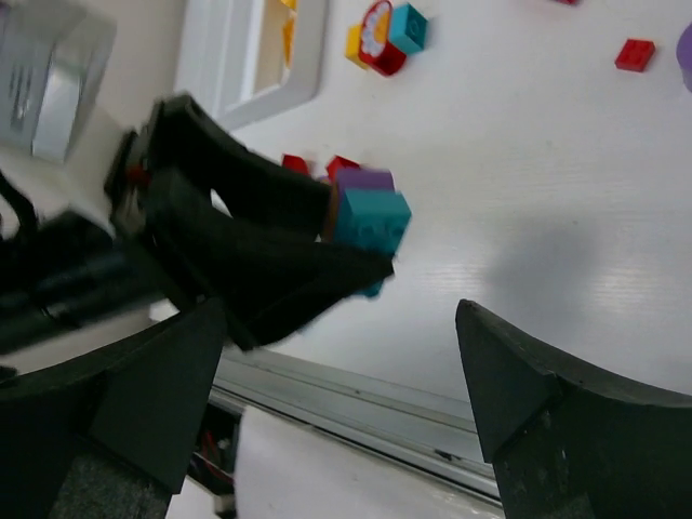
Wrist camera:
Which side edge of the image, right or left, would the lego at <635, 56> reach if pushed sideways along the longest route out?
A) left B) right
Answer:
A) left
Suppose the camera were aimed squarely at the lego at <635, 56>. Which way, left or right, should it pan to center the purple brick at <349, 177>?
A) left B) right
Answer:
A) left
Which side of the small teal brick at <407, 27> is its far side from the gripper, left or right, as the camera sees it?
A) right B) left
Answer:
A) right
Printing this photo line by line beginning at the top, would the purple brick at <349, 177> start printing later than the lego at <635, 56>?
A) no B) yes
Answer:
B) yes
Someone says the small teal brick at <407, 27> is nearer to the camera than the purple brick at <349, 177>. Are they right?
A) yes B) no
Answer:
B) no
